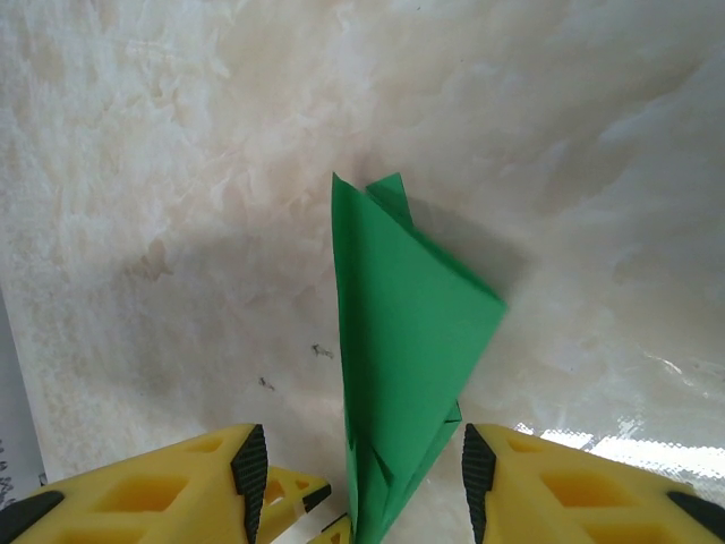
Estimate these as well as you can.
Prompt: Is the green paper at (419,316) less than 4 cm away from the gripper tips or not? Answer yes or no.
Response: no

